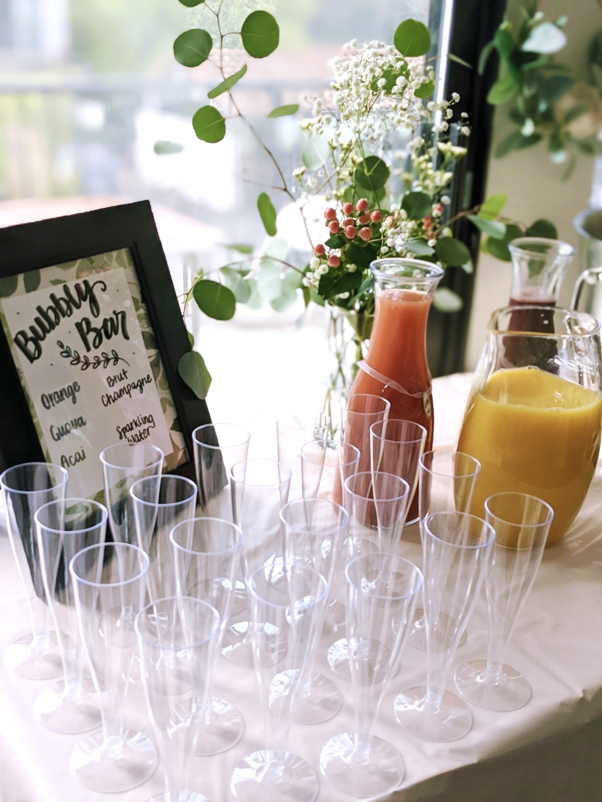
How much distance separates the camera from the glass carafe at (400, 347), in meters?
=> 1.016 m.
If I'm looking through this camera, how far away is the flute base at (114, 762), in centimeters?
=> 78.3 cm.
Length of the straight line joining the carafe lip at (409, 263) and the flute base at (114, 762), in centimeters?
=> 48.2 cm.
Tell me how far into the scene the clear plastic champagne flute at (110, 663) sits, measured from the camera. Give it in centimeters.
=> 76.9 cm.
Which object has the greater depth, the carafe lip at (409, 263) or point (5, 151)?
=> Point (5, 151).
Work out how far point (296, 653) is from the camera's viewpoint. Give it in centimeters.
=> 74.9 cm.
